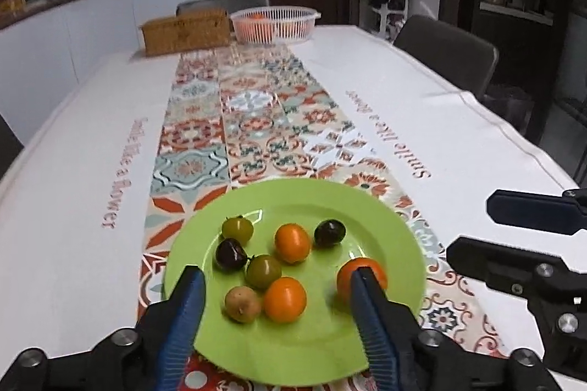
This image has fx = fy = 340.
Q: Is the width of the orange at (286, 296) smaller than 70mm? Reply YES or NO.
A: YES
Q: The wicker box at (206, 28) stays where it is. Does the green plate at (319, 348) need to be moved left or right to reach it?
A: left
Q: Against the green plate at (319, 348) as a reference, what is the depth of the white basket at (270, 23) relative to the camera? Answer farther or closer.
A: farther
